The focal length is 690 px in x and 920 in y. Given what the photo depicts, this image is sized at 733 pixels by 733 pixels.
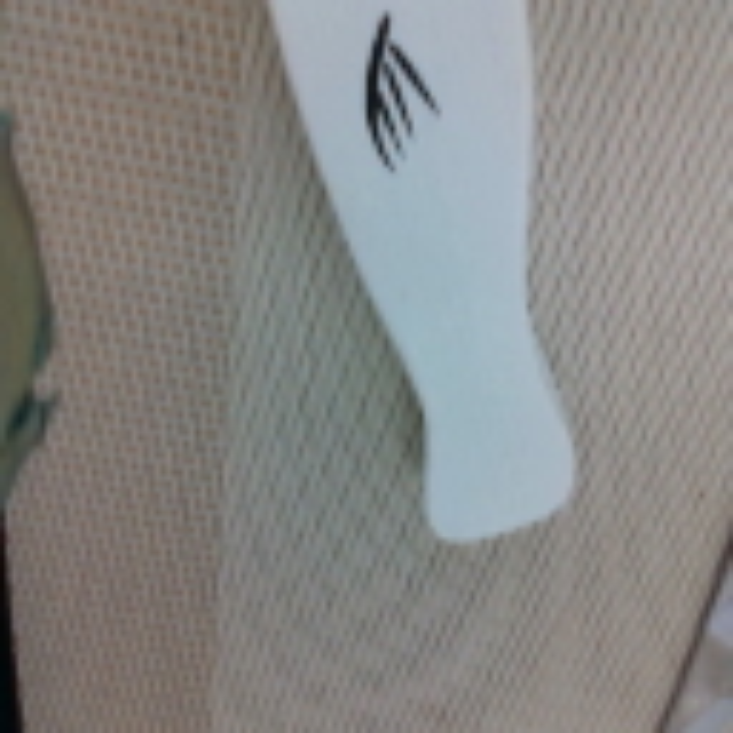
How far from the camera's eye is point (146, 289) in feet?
0.39

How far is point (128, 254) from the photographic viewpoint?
11.7 cm

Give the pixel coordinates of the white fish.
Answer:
(443, 272)

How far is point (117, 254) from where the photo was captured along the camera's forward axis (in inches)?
4.59

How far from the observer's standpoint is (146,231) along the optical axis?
11.5 centimetres

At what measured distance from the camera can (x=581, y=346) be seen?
0.394 ft
